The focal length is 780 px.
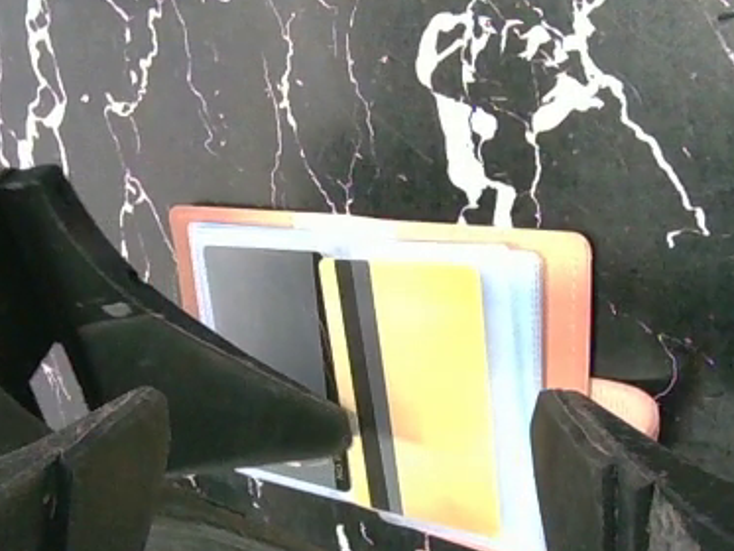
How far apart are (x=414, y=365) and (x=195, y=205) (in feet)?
0.35

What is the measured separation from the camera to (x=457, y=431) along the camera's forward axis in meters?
0.23

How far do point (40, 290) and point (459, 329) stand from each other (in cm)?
11.8

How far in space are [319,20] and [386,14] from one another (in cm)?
2.4

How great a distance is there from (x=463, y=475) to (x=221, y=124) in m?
0.14

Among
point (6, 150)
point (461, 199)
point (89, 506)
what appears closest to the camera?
point (89, 506)

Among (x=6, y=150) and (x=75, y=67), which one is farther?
(x=6, y=150)

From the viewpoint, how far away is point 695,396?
192 mm

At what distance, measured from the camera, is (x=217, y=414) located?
23.3 cm

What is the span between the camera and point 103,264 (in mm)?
219

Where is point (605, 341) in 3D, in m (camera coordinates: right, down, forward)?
(0.063, 0.018, 0.203)

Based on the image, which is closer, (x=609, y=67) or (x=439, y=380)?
(x=609, y=67)

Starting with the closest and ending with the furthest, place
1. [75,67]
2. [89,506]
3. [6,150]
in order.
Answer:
1. [89,506]
2. [75,67]
3. [6,150]

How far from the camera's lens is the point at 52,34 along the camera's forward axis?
1.018 ft

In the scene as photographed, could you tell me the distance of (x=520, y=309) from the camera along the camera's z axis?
8.15 inches

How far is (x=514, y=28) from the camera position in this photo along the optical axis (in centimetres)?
19.7

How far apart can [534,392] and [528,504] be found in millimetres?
37

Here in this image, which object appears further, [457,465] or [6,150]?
[6,150]

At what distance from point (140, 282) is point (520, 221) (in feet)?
0.36

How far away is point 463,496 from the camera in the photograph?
0.23m

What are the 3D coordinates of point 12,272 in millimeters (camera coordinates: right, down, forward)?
(-94, -1, 209)

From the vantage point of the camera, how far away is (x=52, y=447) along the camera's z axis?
108 millimetres

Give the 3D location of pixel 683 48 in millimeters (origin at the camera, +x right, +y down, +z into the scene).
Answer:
(72, -51, 175)
